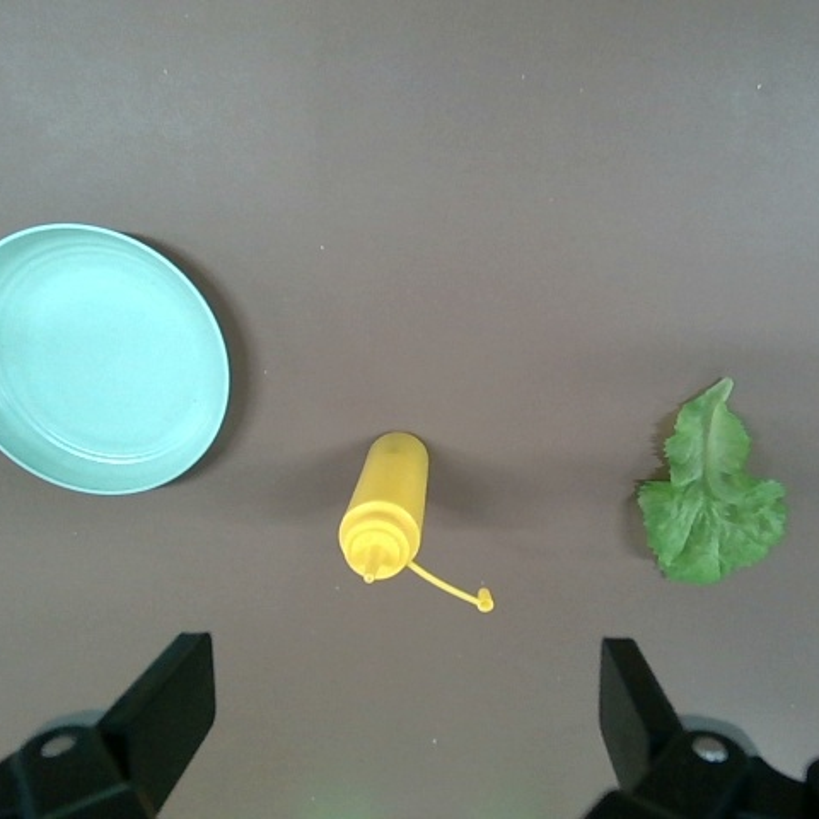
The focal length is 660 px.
<question>To set a cup at the far right of the pair in the image, next to which object should it go, the yellow squeeze bottle at pixel (381, 524) or the leaf?
A) the leaf
B) the yellow squeeze bottle</question>
<answer>A</answer>
<question>If a vertical line swept across the image from left to right, which would it hit last: the leaf or the yellow squeeze bottle at pixel (381, 524)?
A) the leaf
B) the yellow squeeze bottle</question>
<answer>A</answer>
<question>Would the mint green plate at pixel (89, 359) survive a crop that discards the left half of the image?
A) no
B) yes</question>
<answer>A</answer>
